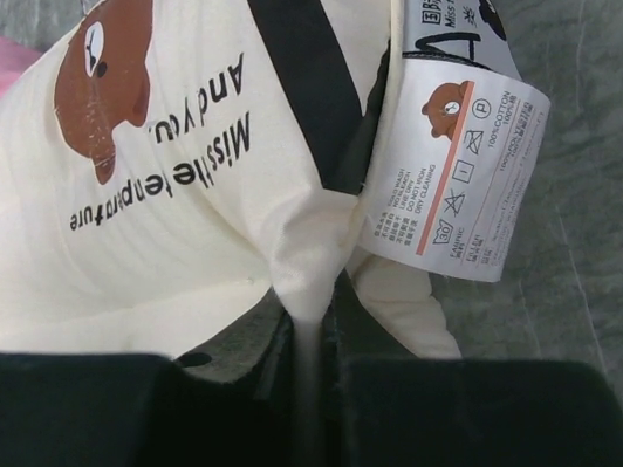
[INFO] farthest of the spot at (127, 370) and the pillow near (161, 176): The pillow near (161, 176)
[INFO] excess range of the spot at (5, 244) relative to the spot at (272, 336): 15.3 centimeters
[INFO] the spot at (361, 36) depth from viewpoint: 10.9 centimeters
